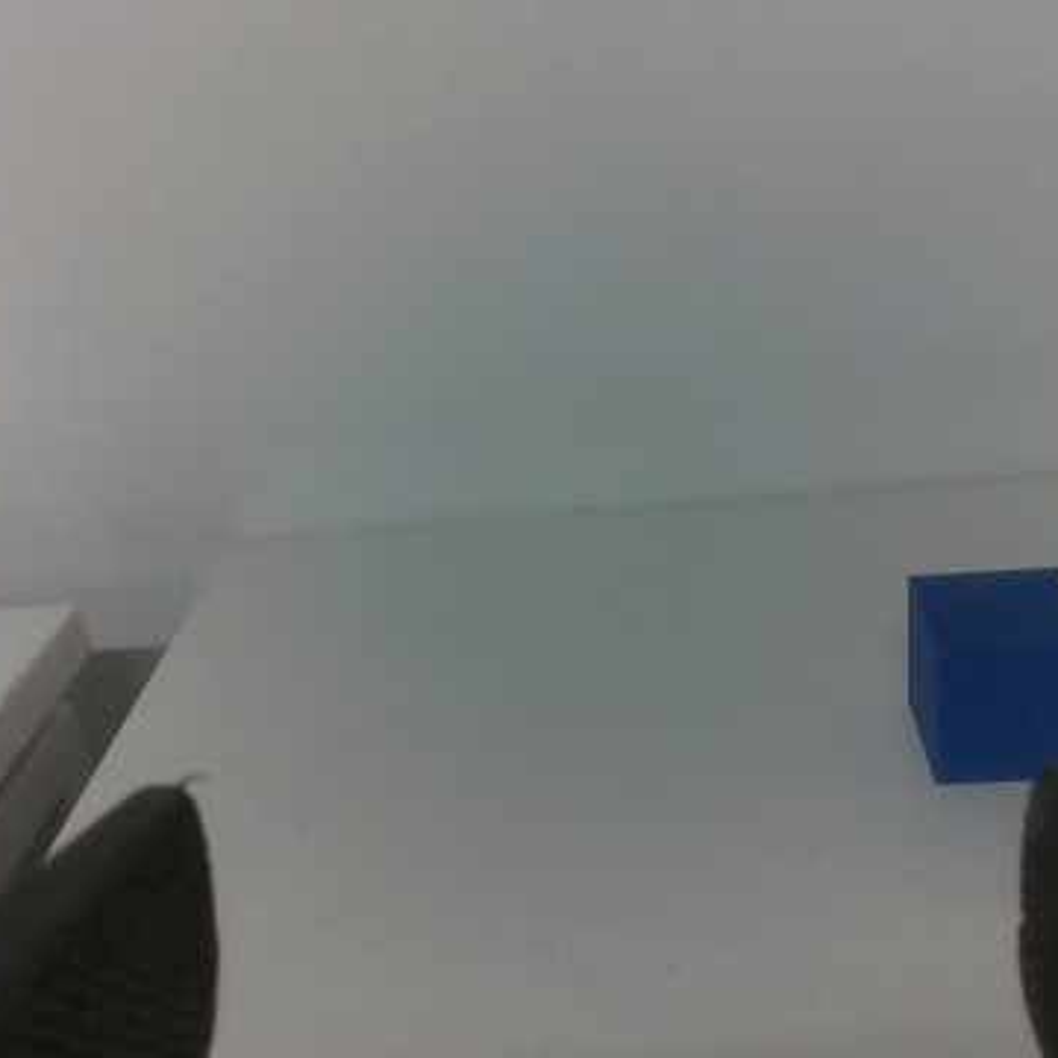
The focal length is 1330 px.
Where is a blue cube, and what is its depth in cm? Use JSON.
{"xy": [1006, 674], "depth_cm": 39.9}
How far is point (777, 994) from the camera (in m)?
0.351
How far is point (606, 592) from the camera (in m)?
0.569
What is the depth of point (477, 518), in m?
0.647
